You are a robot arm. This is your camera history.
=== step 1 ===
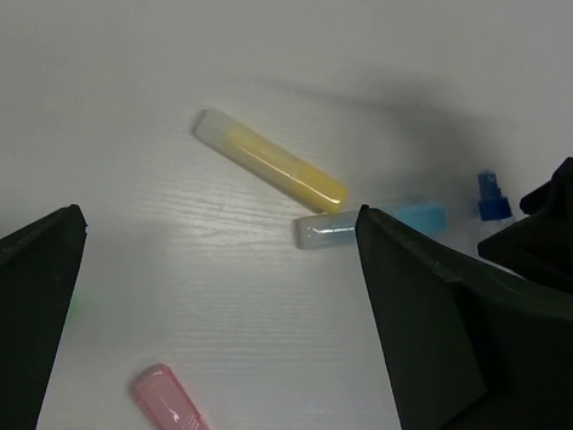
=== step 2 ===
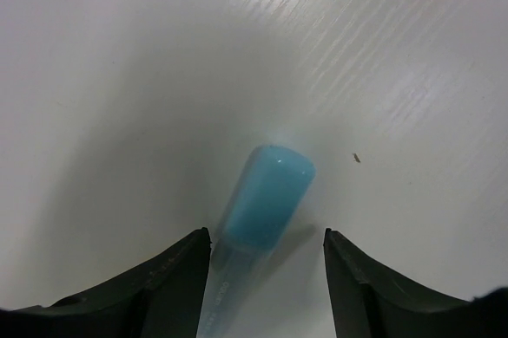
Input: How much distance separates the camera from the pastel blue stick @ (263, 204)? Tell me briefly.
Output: Roughly 13.1 cm.
